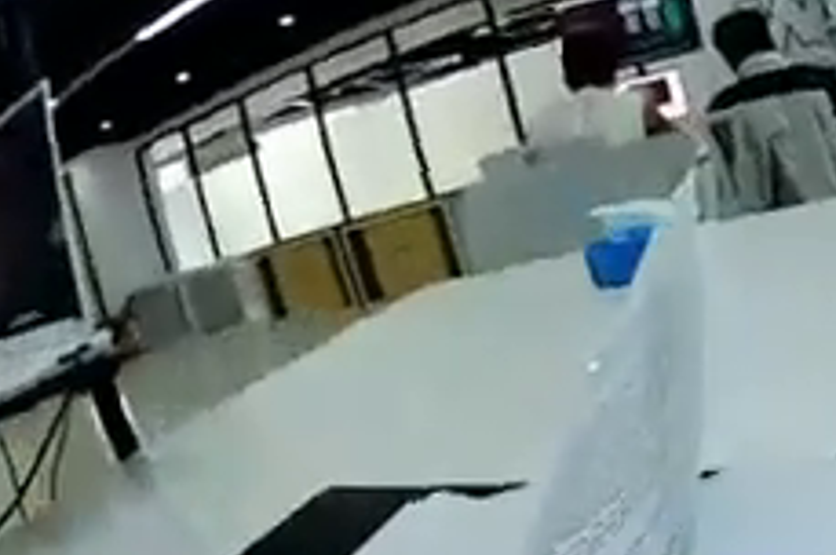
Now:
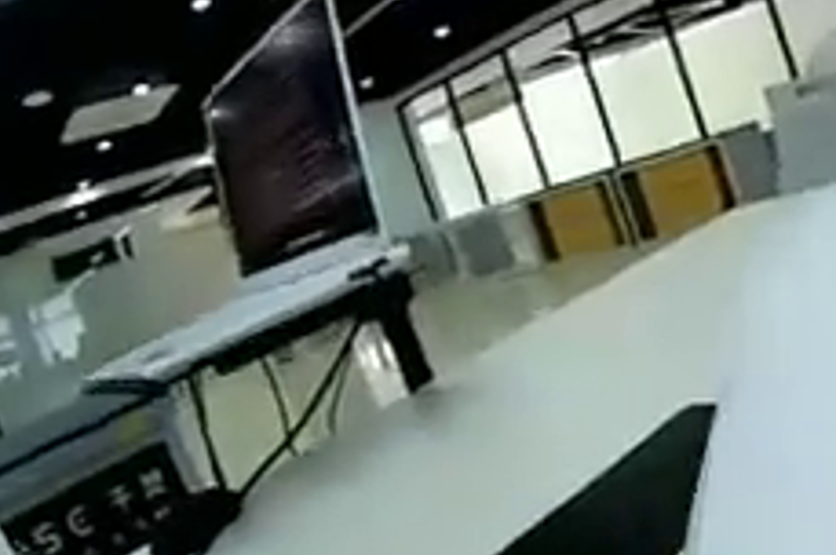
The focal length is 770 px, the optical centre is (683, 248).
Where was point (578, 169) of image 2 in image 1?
[307, 224]
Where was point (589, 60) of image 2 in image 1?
[324, 112]
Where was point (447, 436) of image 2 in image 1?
[144, 507]
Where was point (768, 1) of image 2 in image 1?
[500, 62]
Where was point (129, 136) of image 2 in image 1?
out of view
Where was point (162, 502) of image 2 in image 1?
out of view
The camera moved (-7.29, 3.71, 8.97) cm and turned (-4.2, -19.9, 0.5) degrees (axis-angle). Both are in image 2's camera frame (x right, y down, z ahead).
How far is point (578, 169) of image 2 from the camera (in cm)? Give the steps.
Same point in image 1: (307, 224)
Lens distortion: too large to triangulate
Estimated depth ≈ 535.1 cm
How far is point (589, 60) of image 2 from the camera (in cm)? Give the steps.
Same point in image 1: (324, 112)
Lens distortion: too large to triangulate
Estimated depth ≈ 522.0 cm
